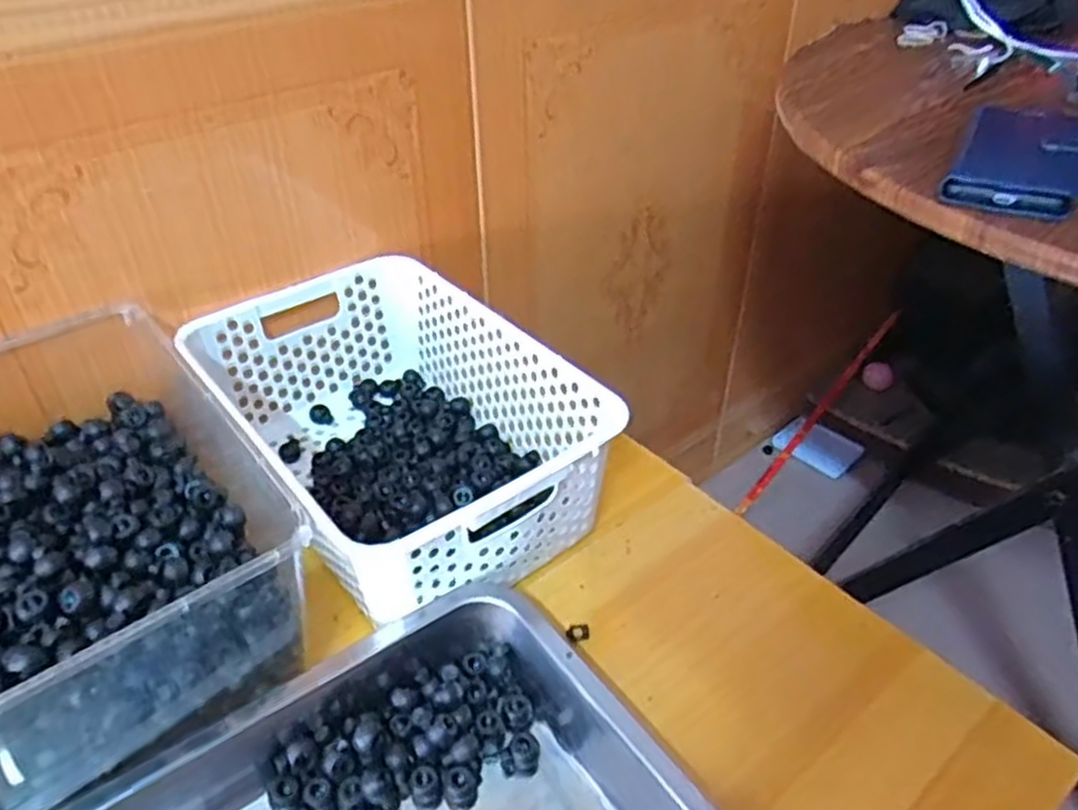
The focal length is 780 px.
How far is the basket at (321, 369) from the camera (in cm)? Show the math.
Edges: (318, 276), (526, 577)
Real size ≈ 27.2 cm
Apparent size = √((526 - 318)² + (577 - 276)²) = 366 px
Distance = focal length × real size / apparent size = 780 × 27.2 / 366 = 58.0 cm
